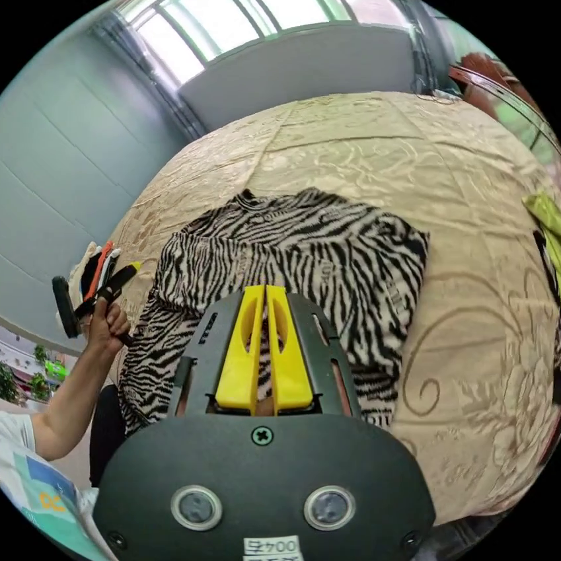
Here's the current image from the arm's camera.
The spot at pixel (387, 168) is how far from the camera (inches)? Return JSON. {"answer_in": 16.0}
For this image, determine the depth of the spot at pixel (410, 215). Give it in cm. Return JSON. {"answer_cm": 32.4}
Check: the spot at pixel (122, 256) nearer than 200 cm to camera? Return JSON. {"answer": true}
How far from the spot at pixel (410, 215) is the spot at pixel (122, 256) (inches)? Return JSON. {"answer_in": 47.3}
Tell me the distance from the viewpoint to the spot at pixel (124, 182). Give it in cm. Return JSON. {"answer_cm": 150.8}
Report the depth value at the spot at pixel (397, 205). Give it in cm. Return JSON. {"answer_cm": 34.5}
